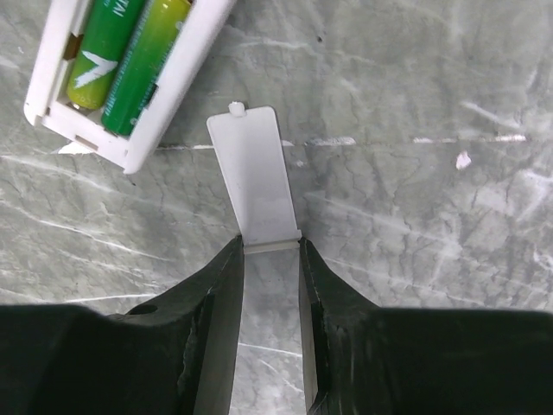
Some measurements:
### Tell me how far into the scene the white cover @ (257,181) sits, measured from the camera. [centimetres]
Roughly 13.1 cm from the viewpoint.

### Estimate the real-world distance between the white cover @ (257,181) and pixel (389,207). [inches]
~2.1 in

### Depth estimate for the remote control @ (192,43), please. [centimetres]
8.6 cm or so.

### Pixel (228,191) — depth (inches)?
5.3 in, roughly.

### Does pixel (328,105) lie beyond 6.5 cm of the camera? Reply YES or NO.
YES.

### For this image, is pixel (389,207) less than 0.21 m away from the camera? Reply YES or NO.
YES.

